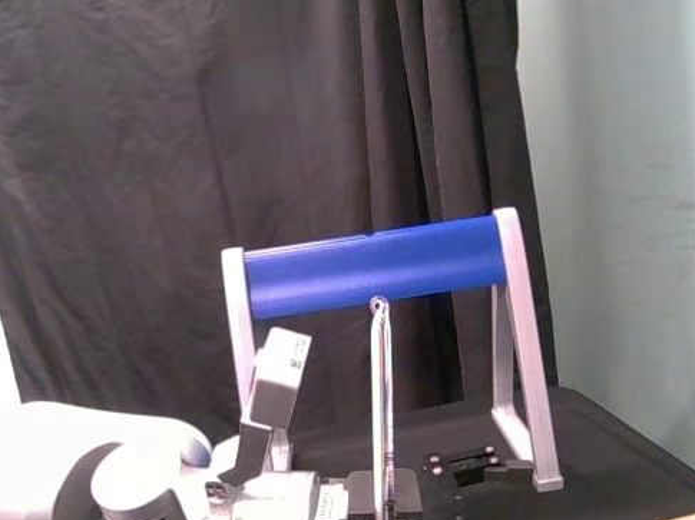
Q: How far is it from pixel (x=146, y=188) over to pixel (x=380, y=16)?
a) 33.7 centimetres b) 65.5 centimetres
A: b) 65.5 centimetres
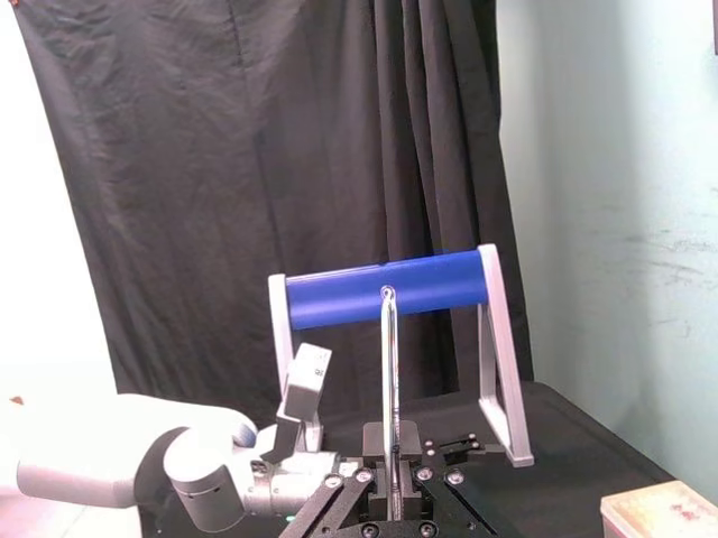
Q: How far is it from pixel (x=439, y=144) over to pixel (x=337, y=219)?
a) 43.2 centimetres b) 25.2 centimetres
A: a) 43.2 centimetres
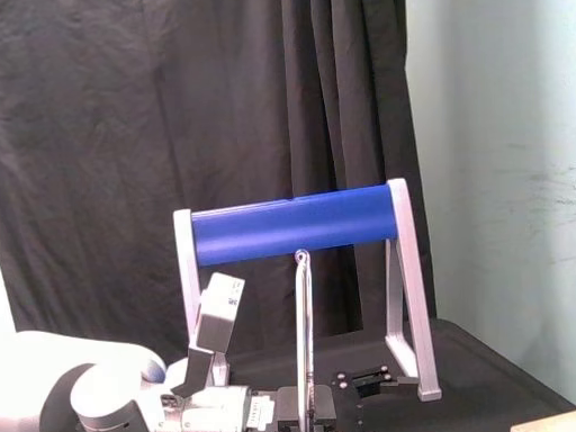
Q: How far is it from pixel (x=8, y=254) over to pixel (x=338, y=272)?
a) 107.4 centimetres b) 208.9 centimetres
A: a) 107.4 centimetres
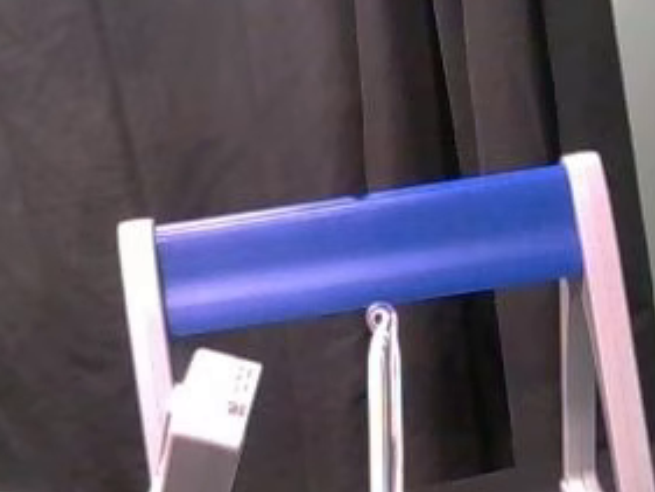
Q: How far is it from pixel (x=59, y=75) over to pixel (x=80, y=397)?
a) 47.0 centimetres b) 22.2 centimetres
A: a) 47.0 centimetres
